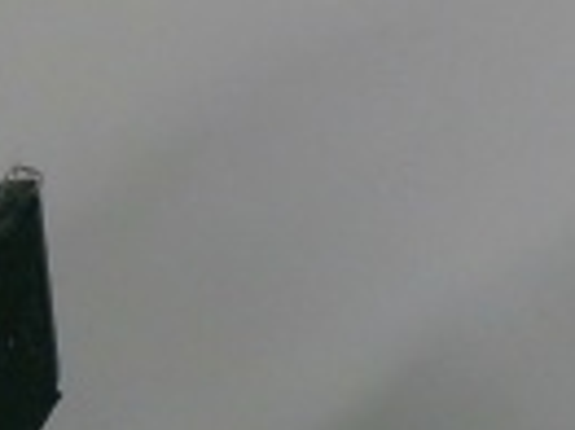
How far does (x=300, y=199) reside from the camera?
170 millimetres

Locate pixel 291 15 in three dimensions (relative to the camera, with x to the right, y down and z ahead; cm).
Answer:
(0.1, -4.1, 19.2)

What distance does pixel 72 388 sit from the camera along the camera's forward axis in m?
0.16

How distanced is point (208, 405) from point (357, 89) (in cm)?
6.5

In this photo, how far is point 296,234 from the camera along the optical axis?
166 millimetres

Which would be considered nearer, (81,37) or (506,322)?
(506,322)

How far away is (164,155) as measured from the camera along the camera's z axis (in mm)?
181

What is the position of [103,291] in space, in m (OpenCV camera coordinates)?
(-0.032, 0.013, 0.169)

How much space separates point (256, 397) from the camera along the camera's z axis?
0.15 meters

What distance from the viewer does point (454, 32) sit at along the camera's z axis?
0.18m

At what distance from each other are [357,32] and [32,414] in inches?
4.46

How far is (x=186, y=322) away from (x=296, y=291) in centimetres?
1.9

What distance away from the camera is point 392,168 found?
0.17m

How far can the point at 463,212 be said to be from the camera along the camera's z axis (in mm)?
162

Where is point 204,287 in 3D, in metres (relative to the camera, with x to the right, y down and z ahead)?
(-0.014, 0.012, 0.165)

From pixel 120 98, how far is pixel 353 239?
0.06 metres

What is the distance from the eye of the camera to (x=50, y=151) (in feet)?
0.61

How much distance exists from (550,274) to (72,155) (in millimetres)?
92
